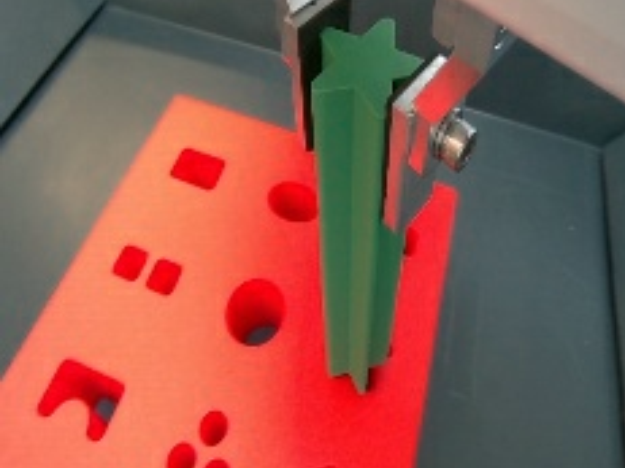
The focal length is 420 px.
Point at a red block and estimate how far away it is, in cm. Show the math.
Position in the image: (174, 404)
Edge pixels: (54, 292), (417, 426)
Size in the image = √((417 − 54)² + (426 − 292)²) = 387 px
True size ≈ 23.0 cm
Distance from the camera = focal length × true size ÷ size in the image = 420 × 23.0 ÷ 387 = 25.0 cm
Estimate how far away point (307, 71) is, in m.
0.142
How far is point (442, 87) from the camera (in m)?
0.111
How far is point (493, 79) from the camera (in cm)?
39.6
